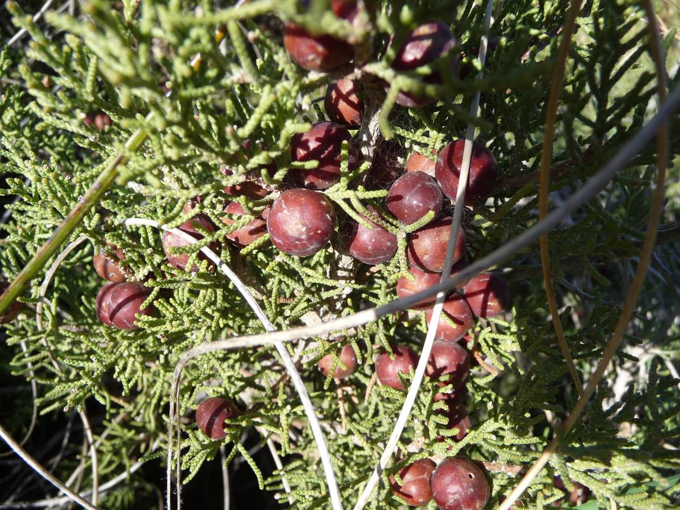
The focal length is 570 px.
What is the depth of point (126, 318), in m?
0.10
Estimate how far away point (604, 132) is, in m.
0.08
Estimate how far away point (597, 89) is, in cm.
7.8
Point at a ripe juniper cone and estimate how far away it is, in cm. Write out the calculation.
Pixel: (424, 55)
Endpoints: (404, 105), (438, 21)
Span in pixels = sqrt((438 - 404)**2 + (105 - 21)**2) = 91 px
Actual span ~ 1.1 cm
Depth = focal length * actual span / span in pixels = 570 * 1.1 / 91 = 6.9 cm
